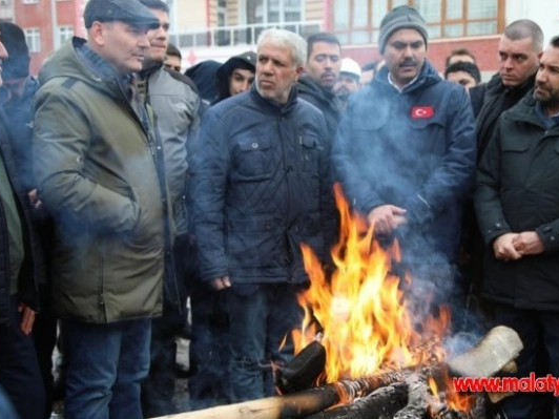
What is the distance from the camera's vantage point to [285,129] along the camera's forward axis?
470cm

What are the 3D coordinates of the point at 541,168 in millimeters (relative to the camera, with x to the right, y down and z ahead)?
(1695, -265, 4340)

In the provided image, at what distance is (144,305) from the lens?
3.88 metres

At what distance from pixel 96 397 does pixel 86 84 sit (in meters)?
1.73

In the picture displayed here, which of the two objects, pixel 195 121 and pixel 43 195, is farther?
pixel 195 121

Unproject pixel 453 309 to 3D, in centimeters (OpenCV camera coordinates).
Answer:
(128, 73, 495)

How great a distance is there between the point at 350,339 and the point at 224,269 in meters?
1.07

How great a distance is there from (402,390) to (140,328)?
5.24 feet

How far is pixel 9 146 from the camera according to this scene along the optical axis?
3.70 meters

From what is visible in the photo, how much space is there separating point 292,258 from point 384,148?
105 cm

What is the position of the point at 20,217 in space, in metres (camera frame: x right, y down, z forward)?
(-1.38, 0.04, 3.68)

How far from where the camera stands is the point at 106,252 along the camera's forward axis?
378 cm

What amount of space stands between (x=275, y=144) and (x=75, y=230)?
1.49 metres

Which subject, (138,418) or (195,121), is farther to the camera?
(195,121)

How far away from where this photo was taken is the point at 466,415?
3.64 meters

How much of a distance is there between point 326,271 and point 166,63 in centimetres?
268

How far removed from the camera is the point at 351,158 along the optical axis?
16.0 feet

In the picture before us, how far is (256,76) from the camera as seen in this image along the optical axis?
186 inches

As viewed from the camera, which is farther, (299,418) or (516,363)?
(516,363)

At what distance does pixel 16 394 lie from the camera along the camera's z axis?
3.66 m

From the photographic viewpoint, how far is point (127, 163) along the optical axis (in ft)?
12.5

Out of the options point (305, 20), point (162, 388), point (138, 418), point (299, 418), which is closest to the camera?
point (299, 418)

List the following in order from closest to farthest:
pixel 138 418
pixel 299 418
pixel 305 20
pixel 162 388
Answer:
pixel 299 418
pixel 138 418
pixel 162 388
pixel 305 20
